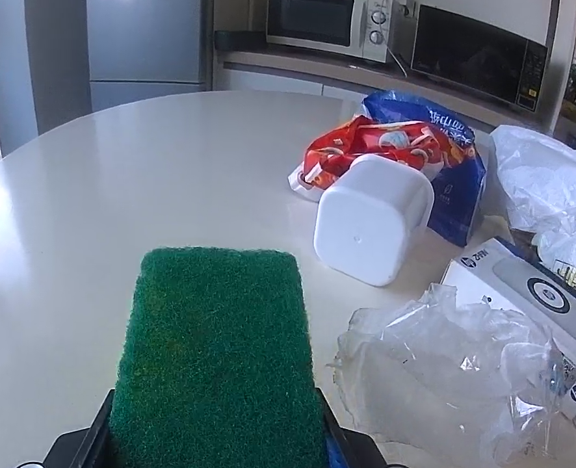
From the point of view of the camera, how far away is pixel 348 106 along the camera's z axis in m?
0.688

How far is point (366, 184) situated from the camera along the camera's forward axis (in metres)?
0.223

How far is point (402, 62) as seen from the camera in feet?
4.180

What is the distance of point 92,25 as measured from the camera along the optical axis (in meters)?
1.225

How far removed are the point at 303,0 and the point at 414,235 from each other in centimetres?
127.9

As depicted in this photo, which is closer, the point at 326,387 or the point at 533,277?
the point at 326,387

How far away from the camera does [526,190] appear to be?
24.3cm

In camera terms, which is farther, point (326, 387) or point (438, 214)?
point (438, 214)

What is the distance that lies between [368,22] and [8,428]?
4.478 ft

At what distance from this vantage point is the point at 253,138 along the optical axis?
454mm

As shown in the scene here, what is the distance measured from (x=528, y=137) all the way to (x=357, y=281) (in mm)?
162

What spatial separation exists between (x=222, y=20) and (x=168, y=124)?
97.8cm

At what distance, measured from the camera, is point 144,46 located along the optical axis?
123.1cm

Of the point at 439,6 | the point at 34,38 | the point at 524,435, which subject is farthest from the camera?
the point at 439,6

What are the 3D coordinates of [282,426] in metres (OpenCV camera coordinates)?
(0.000, 0.048, 0.093)

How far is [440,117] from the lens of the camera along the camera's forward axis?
12.10 inches

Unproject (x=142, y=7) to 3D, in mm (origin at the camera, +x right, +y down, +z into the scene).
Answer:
(-447, -805, 1159)

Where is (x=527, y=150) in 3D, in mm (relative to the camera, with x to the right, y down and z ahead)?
(170, -65, 242)

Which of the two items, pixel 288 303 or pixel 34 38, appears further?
pixel 34 38

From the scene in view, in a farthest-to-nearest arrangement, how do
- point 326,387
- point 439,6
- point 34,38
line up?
point 439,6 > point 34,38 > point 326,387

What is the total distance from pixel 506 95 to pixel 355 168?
1.154 m

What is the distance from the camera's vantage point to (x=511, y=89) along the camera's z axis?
3.510 feet

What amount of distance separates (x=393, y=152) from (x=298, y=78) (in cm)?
104.9
